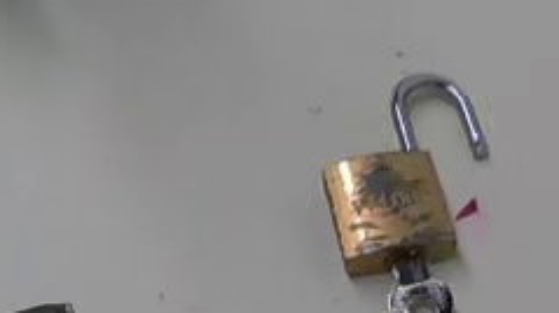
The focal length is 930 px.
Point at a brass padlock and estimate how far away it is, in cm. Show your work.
Position in the image: (387, 199)
Edge pixels: (325, 183), (449, 211)
Size in the image = √((449 − 325)² + (211 − 183)²) = 127 px
True size ≈ 2.5 cm
Distance = focal length × true size ÷ size in the image = 930 × 2.5 ÷ 127 = 18.3 cm
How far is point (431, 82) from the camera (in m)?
0.205
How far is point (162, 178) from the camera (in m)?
0.196
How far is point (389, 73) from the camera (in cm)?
20.7
